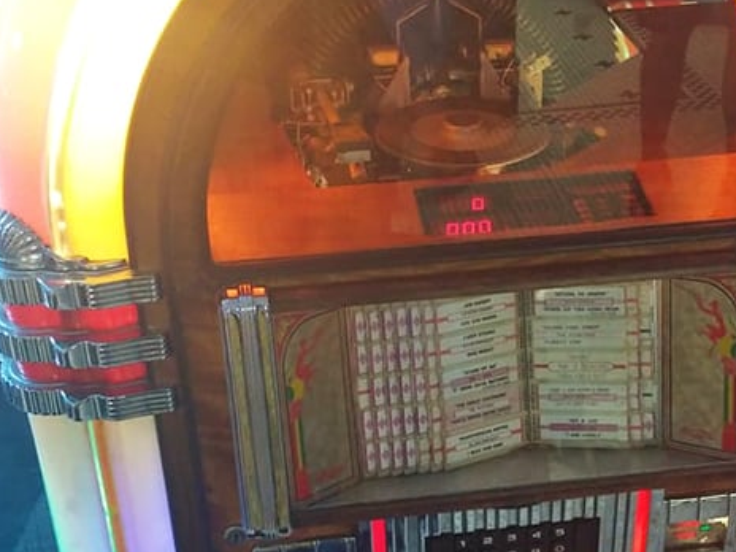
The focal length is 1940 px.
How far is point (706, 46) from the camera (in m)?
1.920
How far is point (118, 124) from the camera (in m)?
1.636
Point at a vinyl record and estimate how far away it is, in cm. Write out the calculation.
Pixel: (459, 135)
Endpoints: (375, 130), (546, 140)
Apparent size = sqrt((546 - 375)^2 + (140 - 130)^2) = 171 px
Physical size: about 16.8 cm
Distance = focal length * physical size / apparent size = 1940 * 16.8 / 171 = 190.6 cm
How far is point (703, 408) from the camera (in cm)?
190.6
